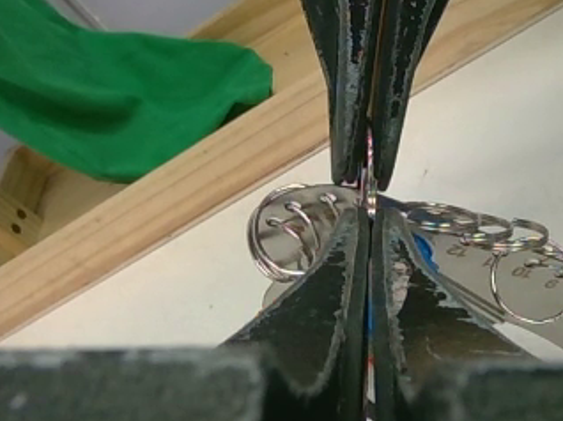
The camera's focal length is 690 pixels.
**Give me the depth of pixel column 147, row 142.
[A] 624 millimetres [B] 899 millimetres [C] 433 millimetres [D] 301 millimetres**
[A]

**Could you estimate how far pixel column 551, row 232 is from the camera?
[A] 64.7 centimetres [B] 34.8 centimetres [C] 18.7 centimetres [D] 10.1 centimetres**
[B]

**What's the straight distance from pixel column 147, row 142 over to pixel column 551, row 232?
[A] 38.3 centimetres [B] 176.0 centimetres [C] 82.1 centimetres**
[A]

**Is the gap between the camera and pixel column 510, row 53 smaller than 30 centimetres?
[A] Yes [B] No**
[B]

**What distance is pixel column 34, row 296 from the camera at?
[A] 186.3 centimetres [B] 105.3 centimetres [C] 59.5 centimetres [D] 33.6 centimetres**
[C]

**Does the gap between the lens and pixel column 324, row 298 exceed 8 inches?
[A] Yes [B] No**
[B]

